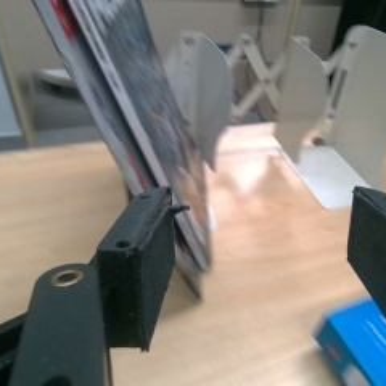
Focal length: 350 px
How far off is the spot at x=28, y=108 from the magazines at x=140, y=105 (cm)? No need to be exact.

156 centimetres

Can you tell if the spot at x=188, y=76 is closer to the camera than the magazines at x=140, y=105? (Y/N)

N

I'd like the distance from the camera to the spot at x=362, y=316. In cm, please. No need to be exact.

24 centimetres

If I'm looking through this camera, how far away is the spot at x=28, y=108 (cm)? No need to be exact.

161 centimetres

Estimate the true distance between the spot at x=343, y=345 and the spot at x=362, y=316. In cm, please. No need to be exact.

3 centimetres

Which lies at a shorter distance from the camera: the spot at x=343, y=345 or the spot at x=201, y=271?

The spot at x=343, y=345

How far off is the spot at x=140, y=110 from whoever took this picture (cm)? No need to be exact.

25 centimetres

